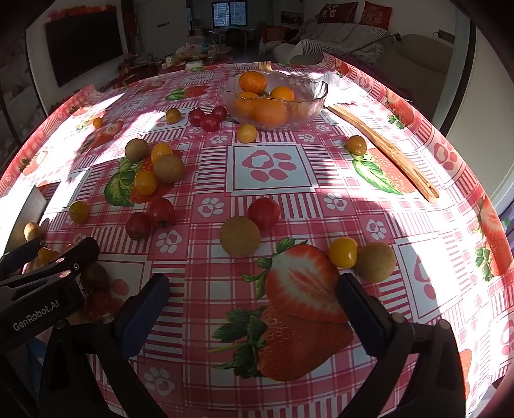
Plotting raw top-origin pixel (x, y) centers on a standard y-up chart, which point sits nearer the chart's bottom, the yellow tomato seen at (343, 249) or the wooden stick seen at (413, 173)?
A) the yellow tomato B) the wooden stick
B
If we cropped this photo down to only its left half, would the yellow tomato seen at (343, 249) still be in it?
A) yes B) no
B
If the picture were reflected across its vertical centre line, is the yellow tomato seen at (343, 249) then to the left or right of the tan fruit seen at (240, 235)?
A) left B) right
A
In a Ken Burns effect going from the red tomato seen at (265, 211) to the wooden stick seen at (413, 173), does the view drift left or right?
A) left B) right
B
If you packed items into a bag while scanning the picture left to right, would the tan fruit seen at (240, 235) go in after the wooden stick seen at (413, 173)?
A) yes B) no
B
